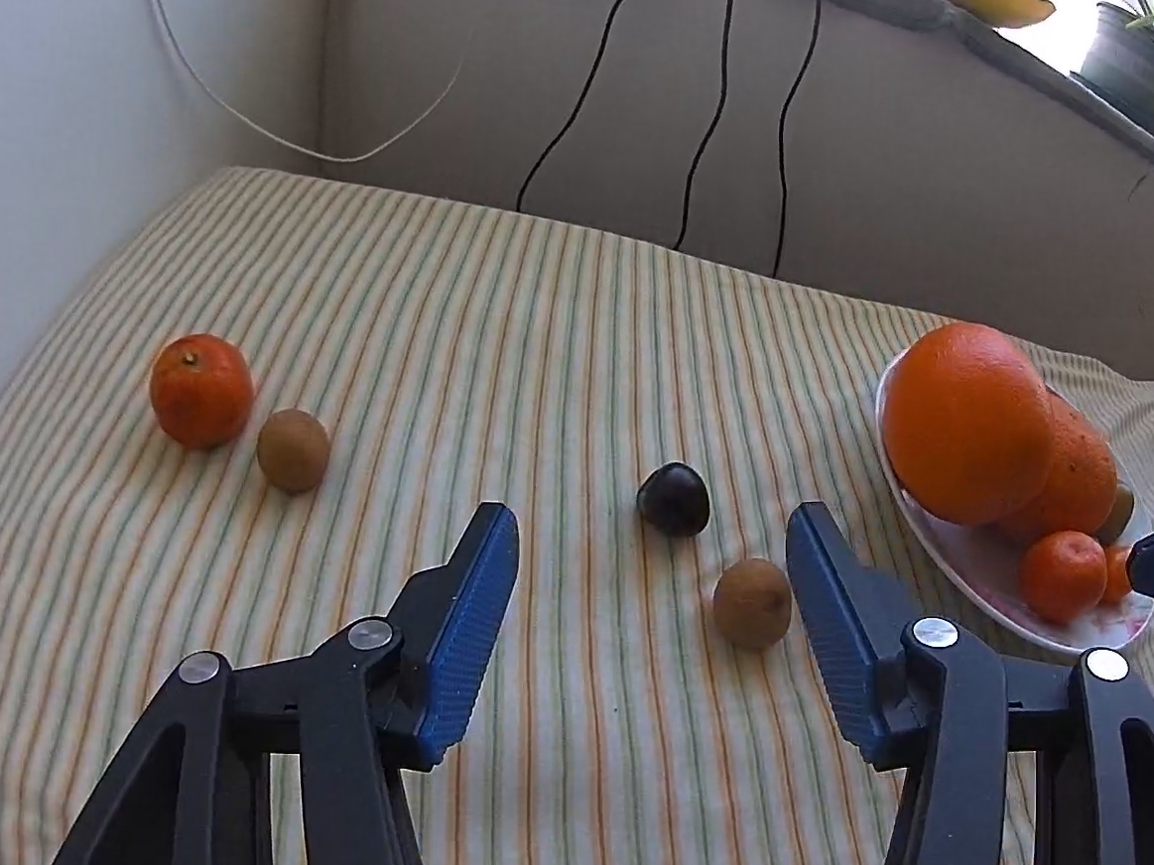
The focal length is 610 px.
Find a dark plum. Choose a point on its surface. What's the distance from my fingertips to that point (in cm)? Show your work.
Where the fingertips would meet: pixel (651, 516), depth ≈ 13.1 cm
Dark plum: pixel (674, 498), depth ≈ 19.2 cm
Forward = object depth - fingertip depth = 19.2 - 13.1 = 6.1 cm
Right of the fingertips ≈ 0.7 cm
Down from the fingertips ≈ 1.0 cm
Total distance = sqrt(forward^2 + right^2 + down^2) = sqrt(6.1^2 + 0.7^2 + 1.0^2) = 6.2 cm
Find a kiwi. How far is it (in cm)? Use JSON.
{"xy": [750, 602], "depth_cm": 16.9}
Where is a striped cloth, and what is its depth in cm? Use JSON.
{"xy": [567, 344], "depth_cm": 25.7}
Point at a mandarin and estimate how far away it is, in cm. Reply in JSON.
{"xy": [199, 391], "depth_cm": 15.6}
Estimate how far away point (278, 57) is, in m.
0.33
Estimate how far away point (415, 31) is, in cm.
37.9
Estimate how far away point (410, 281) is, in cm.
25.8
